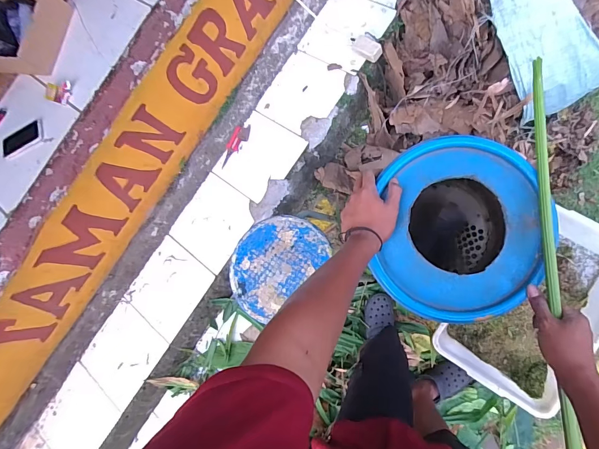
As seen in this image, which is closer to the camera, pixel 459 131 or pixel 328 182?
pixel 459 131

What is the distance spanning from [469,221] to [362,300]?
607mm

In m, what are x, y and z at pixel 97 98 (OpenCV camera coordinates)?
(-0.655, -0.412, 1.222)

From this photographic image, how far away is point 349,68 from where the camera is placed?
1367 mm

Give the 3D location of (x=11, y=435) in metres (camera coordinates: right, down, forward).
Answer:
(-1.177, 0.871, 1.581)

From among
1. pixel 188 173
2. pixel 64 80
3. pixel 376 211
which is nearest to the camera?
pixel 376 211

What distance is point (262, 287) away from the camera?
1.051m

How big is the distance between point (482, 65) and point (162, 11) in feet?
3.451

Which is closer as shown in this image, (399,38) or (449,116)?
(449,116)

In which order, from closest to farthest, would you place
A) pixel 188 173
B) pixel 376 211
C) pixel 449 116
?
pixel 376 211 → pixel 449 116 → pixel 188 173

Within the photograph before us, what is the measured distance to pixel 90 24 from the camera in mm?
1349

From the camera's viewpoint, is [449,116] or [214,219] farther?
[214,219]

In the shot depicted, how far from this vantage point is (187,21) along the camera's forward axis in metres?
1.206

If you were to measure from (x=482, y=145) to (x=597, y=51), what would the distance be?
0.796 m

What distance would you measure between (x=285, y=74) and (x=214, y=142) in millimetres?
418

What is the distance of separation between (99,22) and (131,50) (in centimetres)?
28.8

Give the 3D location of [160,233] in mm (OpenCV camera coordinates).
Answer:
(-574, 39, 1542)

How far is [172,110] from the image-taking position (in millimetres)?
1345

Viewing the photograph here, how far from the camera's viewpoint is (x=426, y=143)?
581mm

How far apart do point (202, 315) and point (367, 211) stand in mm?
1055

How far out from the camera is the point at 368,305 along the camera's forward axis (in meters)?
1.360

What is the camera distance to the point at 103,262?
59.24 inches

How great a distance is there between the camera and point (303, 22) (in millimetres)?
1509
